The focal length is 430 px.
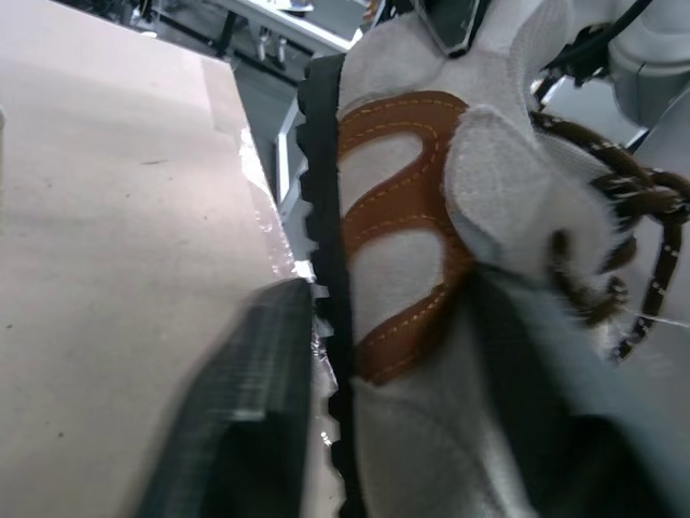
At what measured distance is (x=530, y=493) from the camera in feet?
0.22

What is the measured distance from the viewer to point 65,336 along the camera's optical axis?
0.21 meters

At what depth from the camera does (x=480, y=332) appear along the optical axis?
78 mm

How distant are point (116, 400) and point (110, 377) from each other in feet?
0.04

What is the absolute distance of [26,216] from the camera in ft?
0.82

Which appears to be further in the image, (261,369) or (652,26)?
(652,26)

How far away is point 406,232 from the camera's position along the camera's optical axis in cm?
8.9

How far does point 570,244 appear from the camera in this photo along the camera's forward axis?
0.09 metres

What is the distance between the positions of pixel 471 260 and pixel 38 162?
318 mm

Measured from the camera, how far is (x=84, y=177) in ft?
0.97

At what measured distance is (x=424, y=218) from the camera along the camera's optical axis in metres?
0.09

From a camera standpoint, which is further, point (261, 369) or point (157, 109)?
point (157, 109)

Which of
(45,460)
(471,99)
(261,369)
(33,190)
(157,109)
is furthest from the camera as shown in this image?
(157,109)

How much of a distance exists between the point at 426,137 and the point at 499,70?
28mm

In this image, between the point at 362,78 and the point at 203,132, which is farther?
the point at 203,132

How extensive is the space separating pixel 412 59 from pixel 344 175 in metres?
0.04

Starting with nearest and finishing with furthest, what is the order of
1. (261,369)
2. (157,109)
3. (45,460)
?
(261,369) → (45,460) → (157,109)

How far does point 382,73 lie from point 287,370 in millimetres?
84

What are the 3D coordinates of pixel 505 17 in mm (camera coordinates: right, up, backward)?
(41, 63, -111)

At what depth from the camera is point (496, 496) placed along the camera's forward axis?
2.83 inches

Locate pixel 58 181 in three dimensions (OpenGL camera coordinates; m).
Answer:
(-0.192, 0.051, -0.282)

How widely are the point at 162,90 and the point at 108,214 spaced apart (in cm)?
22.8

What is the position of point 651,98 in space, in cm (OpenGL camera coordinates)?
(17.3, 9.1, -24.2)
